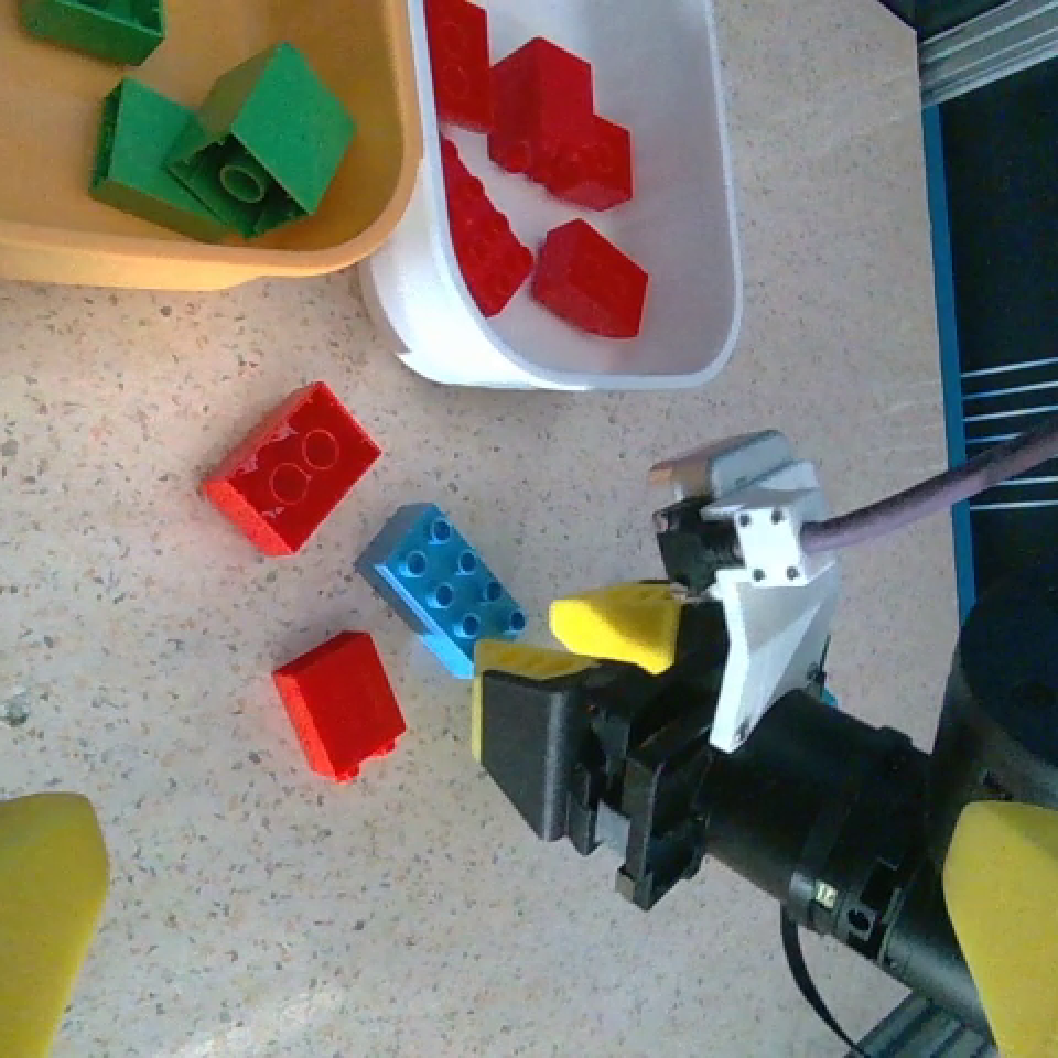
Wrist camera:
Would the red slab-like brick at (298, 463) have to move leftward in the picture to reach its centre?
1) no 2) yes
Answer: 1)
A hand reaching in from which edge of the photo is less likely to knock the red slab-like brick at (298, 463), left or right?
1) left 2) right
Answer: 2)
